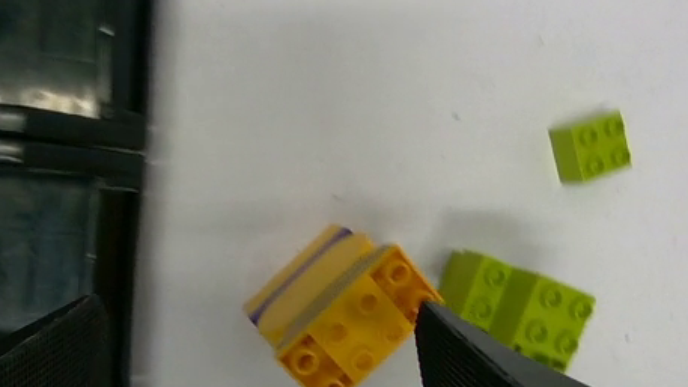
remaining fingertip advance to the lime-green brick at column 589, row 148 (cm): 15.4
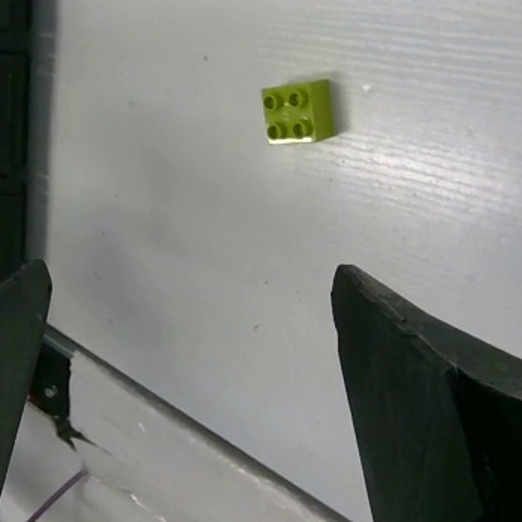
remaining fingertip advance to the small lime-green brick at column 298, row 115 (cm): 15.5
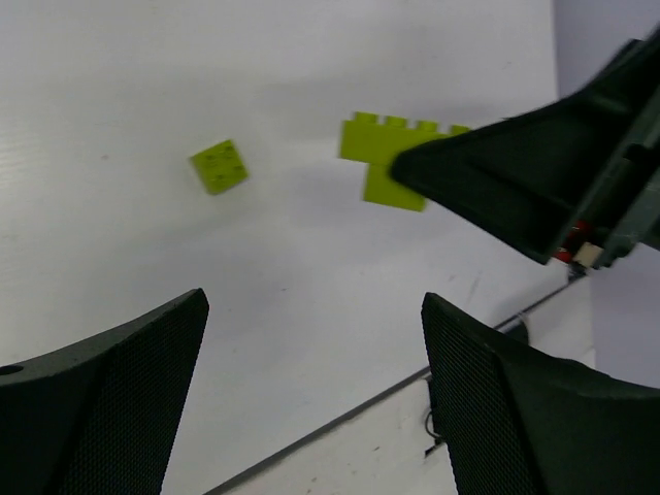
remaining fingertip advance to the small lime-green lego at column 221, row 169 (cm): 15.7
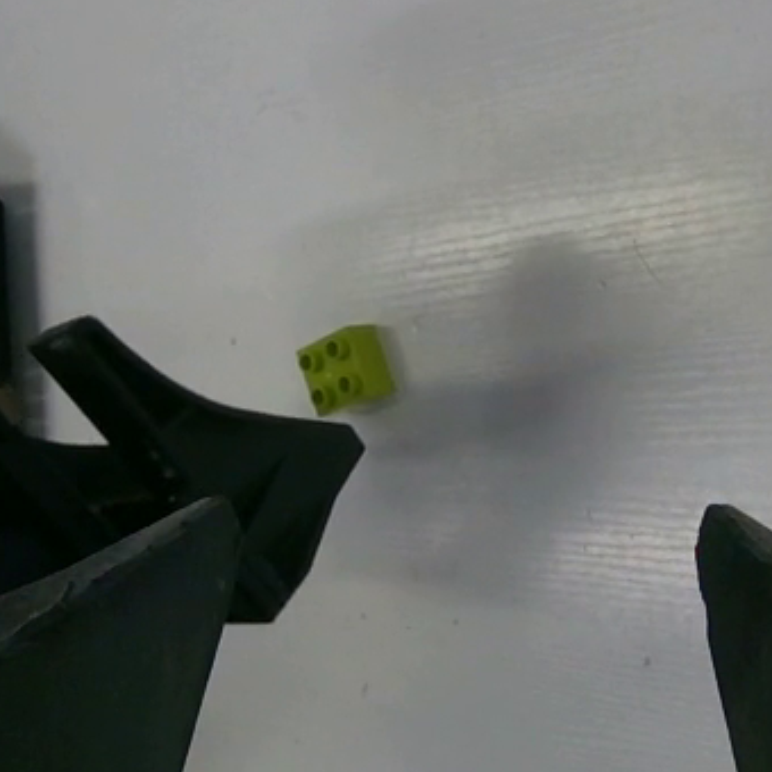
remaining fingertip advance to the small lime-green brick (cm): 17.8
